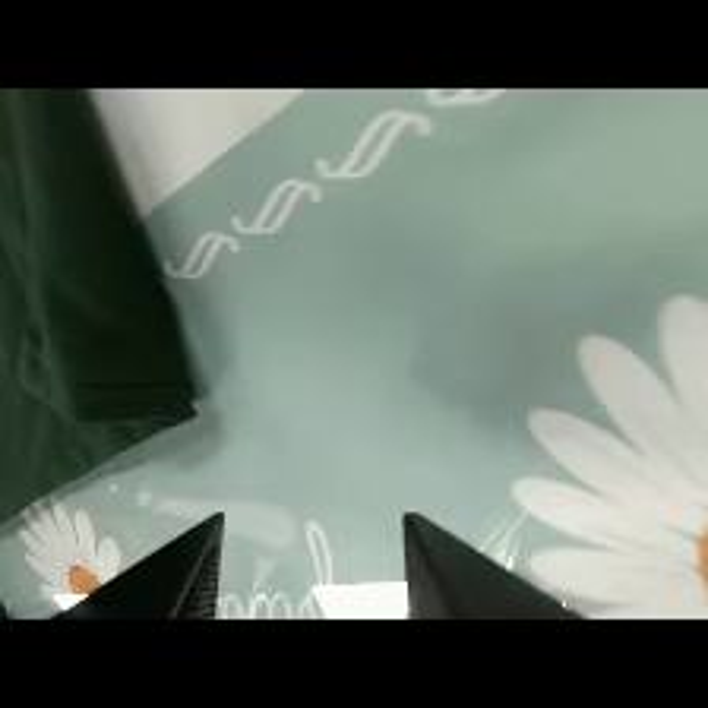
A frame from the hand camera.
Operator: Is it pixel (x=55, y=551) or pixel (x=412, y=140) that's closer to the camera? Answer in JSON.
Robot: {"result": "pixel (x=412, y=140)"}
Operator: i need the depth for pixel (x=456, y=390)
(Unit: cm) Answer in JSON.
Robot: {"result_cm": 18.5}
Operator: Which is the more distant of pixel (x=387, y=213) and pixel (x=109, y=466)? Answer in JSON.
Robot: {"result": "pixel (x=109, y=466)"}
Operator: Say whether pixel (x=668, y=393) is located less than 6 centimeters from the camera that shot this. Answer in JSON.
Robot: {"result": false}
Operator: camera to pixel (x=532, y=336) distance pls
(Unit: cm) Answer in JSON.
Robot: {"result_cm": 16.5}
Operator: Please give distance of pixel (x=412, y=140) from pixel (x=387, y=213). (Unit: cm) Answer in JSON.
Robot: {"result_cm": 1.8}
